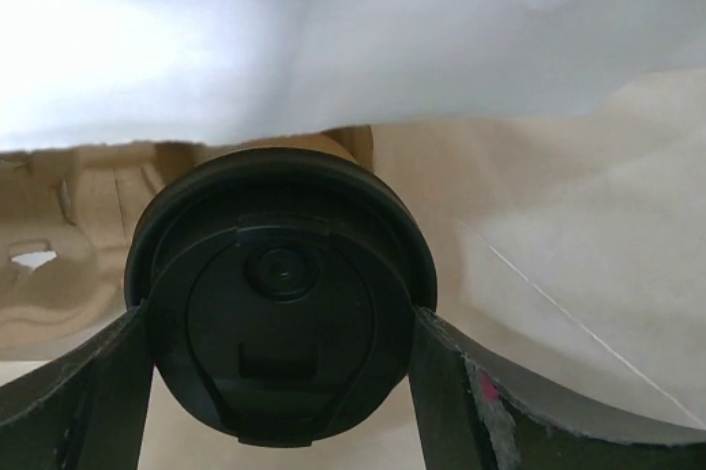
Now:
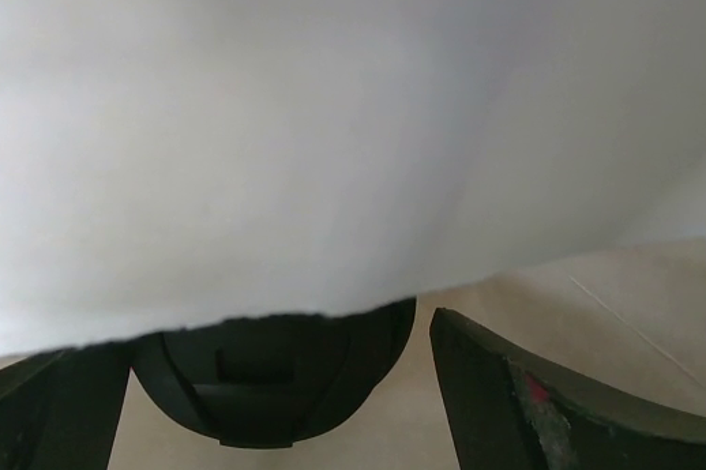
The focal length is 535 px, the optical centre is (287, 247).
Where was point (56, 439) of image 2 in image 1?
on the gripper
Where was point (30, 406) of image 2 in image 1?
on the gripper
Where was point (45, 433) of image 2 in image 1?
on the gripper
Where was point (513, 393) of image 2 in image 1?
on the gripper
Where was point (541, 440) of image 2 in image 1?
on the gripper
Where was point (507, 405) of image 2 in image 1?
on the gripper
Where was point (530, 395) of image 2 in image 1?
on the gripper
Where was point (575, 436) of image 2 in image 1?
on the gripper
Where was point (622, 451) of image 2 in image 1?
on the gripper
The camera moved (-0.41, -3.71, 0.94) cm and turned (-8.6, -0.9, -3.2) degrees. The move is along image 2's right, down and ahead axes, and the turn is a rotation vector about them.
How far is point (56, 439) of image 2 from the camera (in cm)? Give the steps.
Same point in image 1: it moves with the camera, so can't triangulate
Depth by eye ≈ 10.1 cm
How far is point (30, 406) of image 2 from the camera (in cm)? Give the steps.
Same point in image 1: it moves with the camera, so can't triangulate
Depth by eye ≈ 9.2 cm
